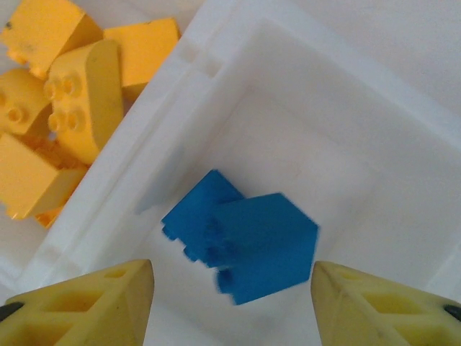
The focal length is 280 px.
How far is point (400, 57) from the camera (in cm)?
17.5
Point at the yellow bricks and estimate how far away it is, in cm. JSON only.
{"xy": [65, 94], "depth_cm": 13.1}
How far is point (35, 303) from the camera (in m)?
0.064
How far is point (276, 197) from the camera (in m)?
0.140
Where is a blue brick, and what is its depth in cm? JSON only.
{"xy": [240, 245], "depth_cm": 11.6}
